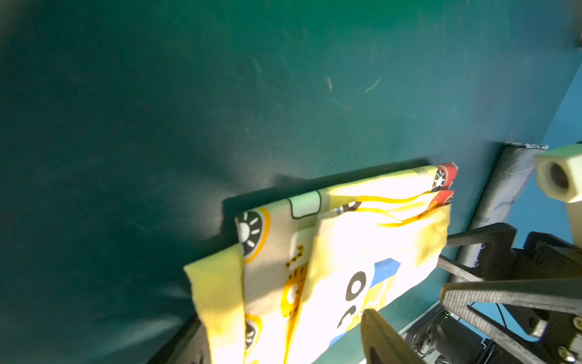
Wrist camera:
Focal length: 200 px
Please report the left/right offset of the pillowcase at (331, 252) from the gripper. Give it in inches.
right 0.9 inches
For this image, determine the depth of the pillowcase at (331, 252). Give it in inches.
approximately 4.2 inches
